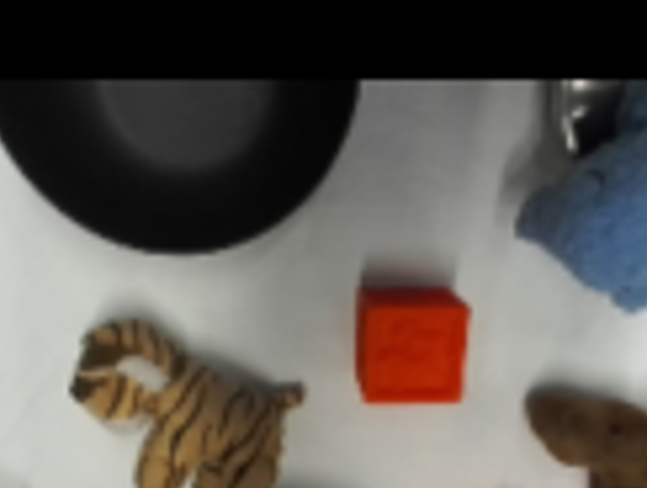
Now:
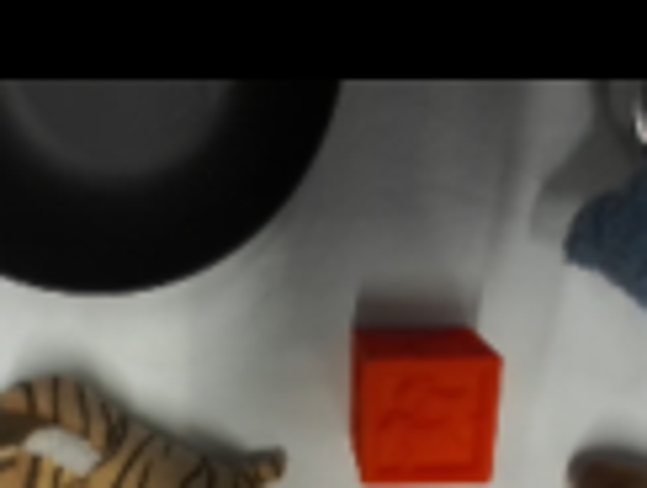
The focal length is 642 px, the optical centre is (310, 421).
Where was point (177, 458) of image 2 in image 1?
[224, 384]
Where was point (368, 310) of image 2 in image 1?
[372, 273]
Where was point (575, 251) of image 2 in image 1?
[522, 229]
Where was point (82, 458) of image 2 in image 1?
[156, 380]
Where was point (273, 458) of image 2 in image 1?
[295, 389]
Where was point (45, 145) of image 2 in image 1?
[131, 144]
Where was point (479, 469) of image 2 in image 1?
[453, 392]
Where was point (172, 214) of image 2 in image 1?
[227, 197]
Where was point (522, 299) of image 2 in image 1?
[489, 267]
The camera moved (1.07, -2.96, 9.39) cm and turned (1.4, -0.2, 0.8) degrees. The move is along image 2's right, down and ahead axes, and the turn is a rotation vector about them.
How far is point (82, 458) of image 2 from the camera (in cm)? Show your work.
Match in image 1: (156, 380)
Lens distortion: small
Corrected for the turn = (156, 380) rotated by (-1.4, 0.2, -0.8) degrees = (158, 398)
Parallax in x = 158 - 82 = 76 px
Pixels from centre = 158 - 310 = -152 px
Depth = (focal length * move right - pixels from centre * move ahead) / parallax = (642 * 1.07 - (-152) * 9.39) / 76 = (686.94 - (-1427.28)) / 76 = 2114.22 / 76 = 27.8 cm
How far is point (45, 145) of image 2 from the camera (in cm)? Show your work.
Match in image 1: (131, 144)
Lens distortion: small
Corrected for the turn = (131, 144) rotated by (-1.4, 0.2, -0.8) degrees = (132, 165)
Parallax in x = 132 - 45 = 87 px
Pixels from centre = 132 - 310 = -178 px
Depth = (focal length * move right - pixels from centre * move ahead) / parallax = (642 * 1.07 - (-178) * 9.39) / 87 = (686.94 - (-1671.42)) / 87 = 2358.36 / 87 = 27.1 cm
